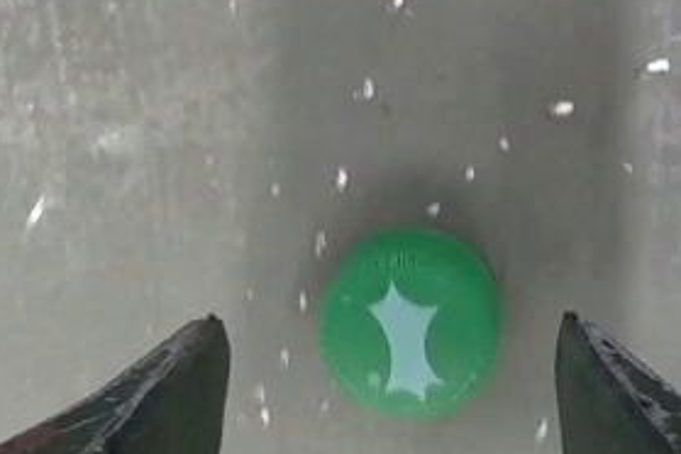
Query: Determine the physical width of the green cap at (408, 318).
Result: Around 2.8 cm across.
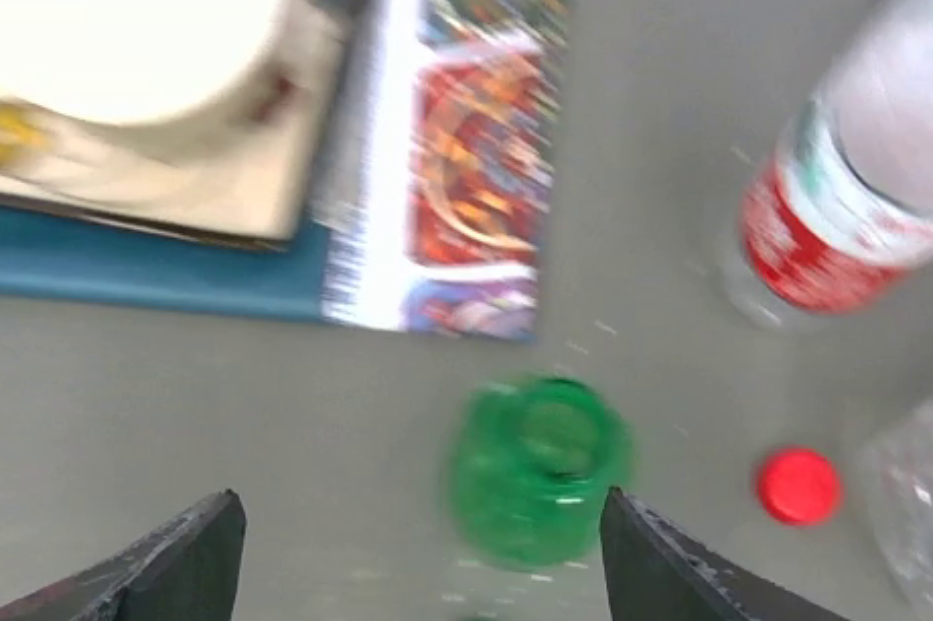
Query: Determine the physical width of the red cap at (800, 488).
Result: Around 3.4 cm across.
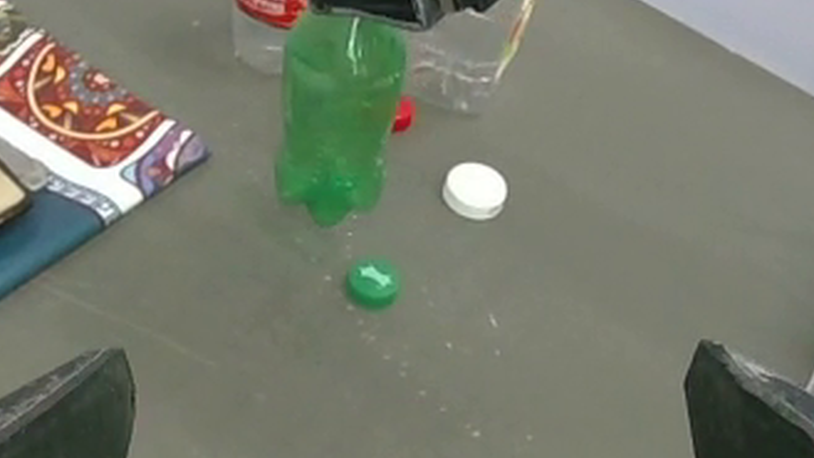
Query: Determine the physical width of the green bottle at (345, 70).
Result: Around 5.4 cm across.
